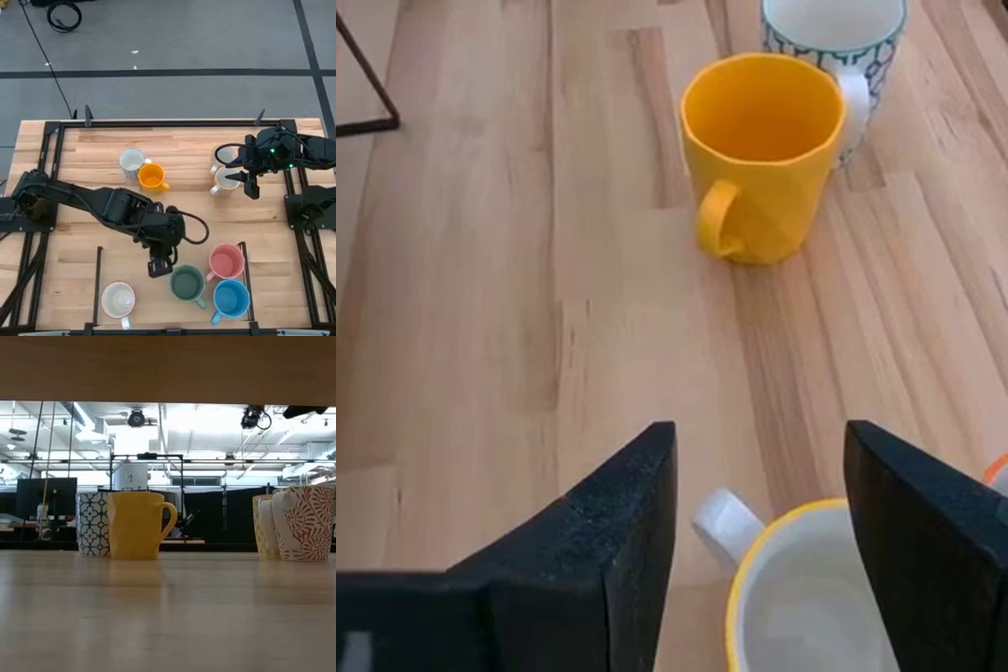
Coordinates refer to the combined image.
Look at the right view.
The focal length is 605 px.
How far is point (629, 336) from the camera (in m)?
0.373
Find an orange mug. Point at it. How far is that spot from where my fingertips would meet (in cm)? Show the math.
Where the fingertips would meet: at (775, 441), depth ≈ 10.9 cm
Orange mug: at (760, 139), depth ≈ 37.8 cm
Ahead = object depth − fingertip depth = 37.8 − 10.9 = 26.9 cm
Right of the fingertips ≈ 1.7 cm
Down from the fingertips ≈ -14.4 cm
Straight-line distance = √(ahead² + right² + down²) = √(26.9² + 1.7² + (-14.4)²) = 30.6 cm
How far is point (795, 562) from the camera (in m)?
0.225
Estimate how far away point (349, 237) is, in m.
0.416
